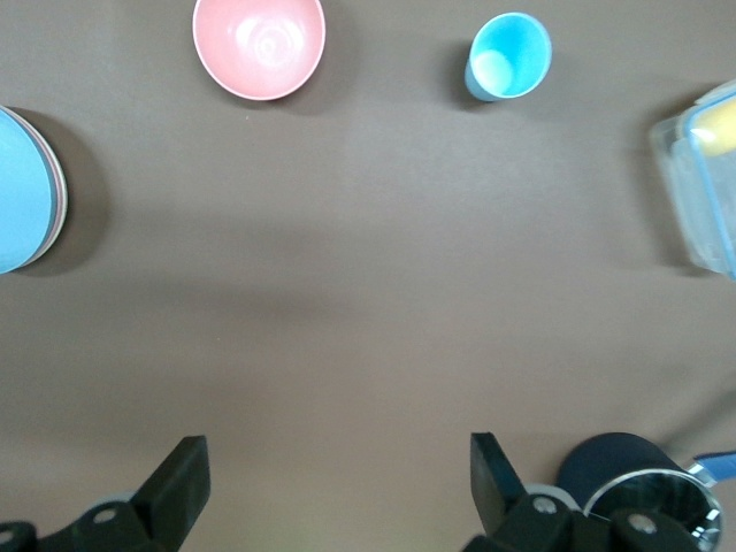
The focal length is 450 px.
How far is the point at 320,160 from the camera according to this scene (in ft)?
1.737

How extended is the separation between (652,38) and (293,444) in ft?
2.178

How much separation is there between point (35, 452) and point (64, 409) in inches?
3.20

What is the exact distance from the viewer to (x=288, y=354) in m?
0.580

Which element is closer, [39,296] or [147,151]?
[147,151]

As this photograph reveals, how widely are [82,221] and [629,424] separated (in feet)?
2.494

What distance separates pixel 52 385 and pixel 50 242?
0.672 feet

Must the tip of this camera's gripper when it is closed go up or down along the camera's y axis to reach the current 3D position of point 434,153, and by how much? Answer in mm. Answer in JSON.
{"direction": "up", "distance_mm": 207}

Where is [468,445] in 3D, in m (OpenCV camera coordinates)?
(0.134, 0.230, 0.607)

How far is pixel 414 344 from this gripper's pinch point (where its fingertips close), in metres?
0.418

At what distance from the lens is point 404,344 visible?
1.889 ft

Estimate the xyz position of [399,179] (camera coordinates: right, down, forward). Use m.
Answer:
(0.034, -0.117, 0.533)

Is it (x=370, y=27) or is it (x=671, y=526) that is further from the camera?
(x=370, y=27)

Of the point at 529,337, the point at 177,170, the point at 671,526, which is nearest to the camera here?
the point at 671,526

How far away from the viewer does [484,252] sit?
0.550m

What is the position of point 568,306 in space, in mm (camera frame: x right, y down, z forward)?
(252, 36, 565)

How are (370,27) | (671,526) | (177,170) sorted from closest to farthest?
1. (671,526)
2. (370,27)
3. (177,170)

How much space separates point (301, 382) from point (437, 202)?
290 millimetres

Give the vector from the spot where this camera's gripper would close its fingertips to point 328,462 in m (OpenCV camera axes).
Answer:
(-0.048, 0.196, 0.449)

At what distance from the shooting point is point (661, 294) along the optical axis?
560mm

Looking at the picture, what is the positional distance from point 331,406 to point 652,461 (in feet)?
1.335

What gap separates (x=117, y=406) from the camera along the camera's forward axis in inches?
23.55

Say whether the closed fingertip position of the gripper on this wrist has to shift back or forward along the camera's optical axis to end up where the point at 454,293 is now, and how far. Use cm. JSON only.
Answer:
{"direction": "forward", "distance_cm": 39.7}

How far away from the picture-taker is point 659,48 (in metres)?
0.501

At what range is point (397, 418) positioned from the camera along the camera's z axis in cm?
59.8

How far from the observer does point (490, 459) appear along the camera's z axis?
127mm

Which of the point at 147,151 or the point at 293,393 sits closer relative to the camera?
the point at 147,151
